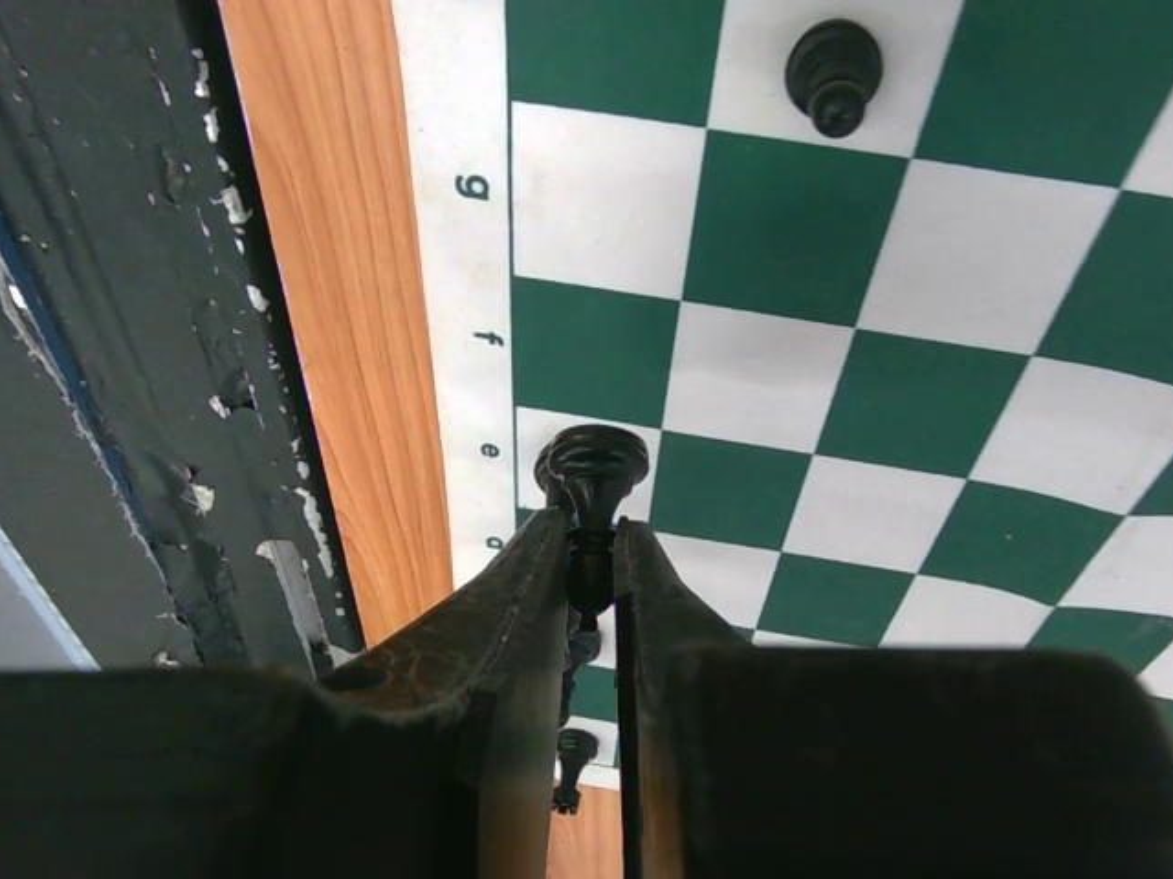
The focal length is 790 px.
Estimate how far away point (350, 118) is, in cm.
15.3
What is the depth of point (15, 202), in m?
0.178
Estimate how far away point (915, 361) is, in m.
0.169
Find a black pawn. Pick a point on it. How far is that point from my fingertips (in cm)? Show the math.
Where the fingertips would meet: pixel (589, 530), depth ≈ 14.9 cm
Black pawn: pixel (578, 742), depth ≈ 29.9 cm
Forward = object depth - fingertip depth = 29.9 - 14.9 = 15.0 cm
Right of the fingertips ≈ -1.0 cm
Down from the fingertips ≈ 9.9 cm
Total distance = √(forward² + right² + down²) = √(15.0² + (-1.0)² + 9.9²) = 18.0 cm
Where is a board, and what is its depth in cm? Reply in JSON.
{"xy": [986, 347], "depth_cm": 16.3}
